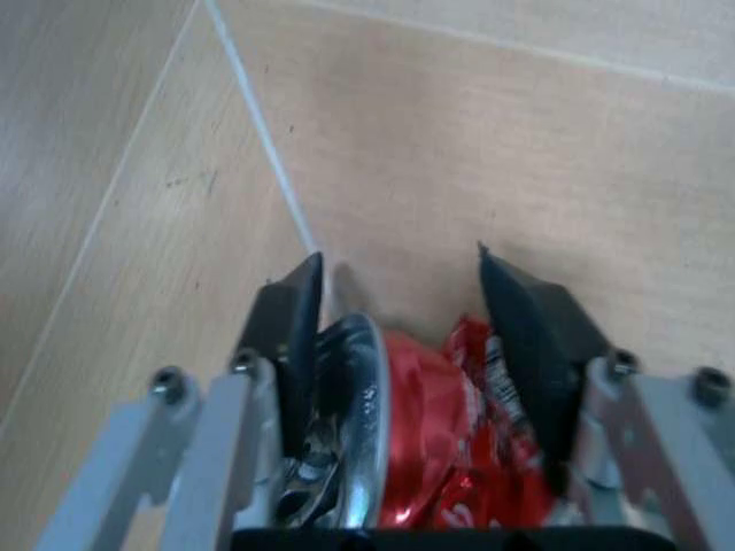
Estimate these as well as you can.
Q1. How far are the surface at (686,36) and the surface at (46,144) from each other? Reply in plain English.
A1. Roughly 0.285 metres.

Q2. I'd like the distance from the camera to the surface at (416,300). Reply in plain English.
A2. Depth: 0.136 metres.

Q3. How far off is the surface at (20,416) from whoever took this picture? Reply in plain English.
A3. 0.138 metres from the camera.

